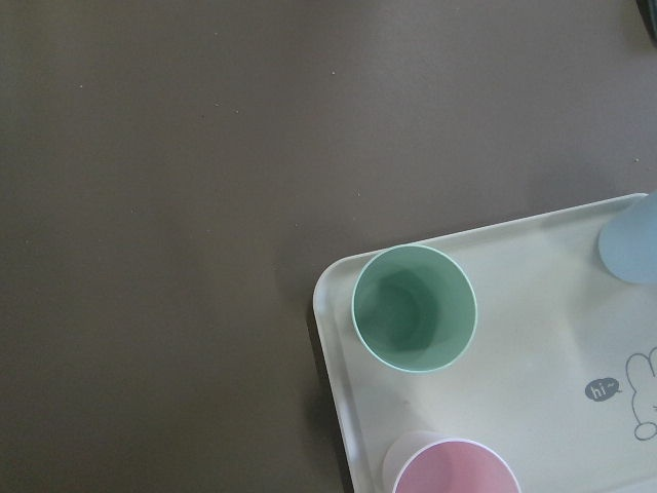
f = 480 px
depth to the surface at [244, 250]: 36.9 cm.
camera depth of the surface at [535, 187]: 39.5 cm.
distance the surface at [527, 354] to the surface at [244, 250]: 23.2 cm.
